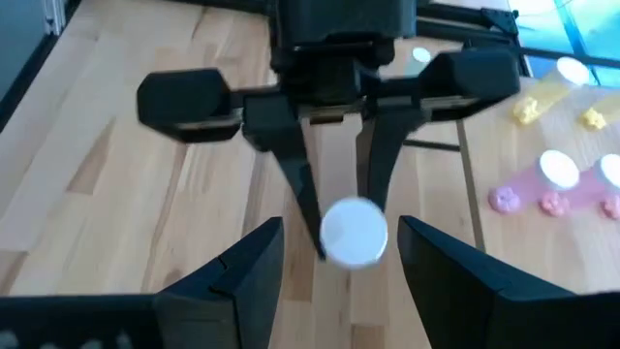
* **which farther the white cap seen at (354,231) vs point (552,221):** point (552,221)
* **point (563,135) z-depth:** 0.297 meters
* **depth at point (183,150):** 0.404 meters
